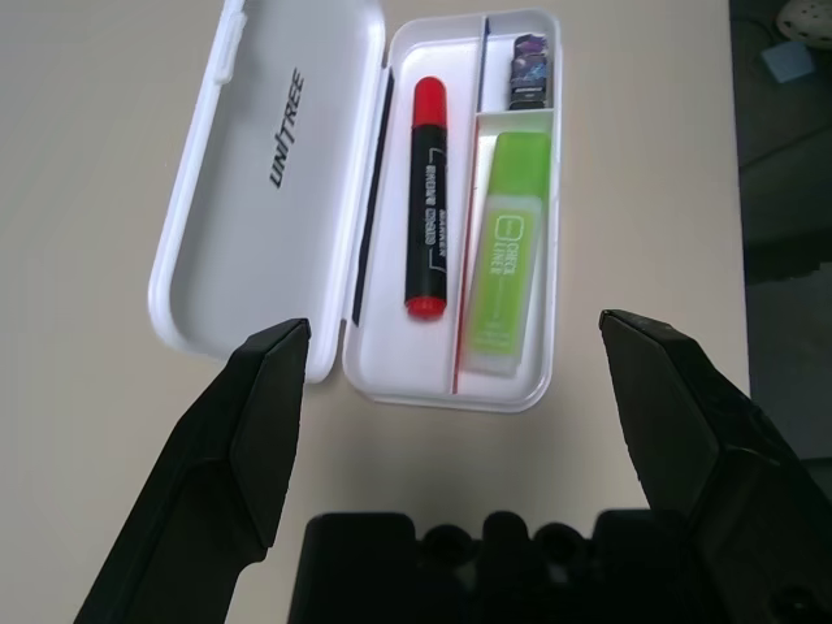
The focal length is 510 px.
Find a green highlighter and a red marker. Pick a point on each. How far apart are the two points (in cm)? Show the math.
Green highlighter: at (518, 182), depth ≈ 22.4 cm
Red marker: at (425, 280), depth ≈ 21.6 cm
Difference across the image ≈ 5.9 cm
Depth difference = 22.4 − 21.6 = 0.8 cm
Total distance = √(difference across the image² + depth difference²) = √(5.9² + 0.8²) = 6.0 cm
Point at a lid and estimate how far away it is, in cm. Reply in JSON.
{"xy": [258, 259], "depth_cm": 18.9}
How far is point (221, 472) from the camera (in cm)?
7.9
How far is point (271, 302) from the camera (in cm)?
19.4
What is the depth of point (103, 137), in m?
0.293
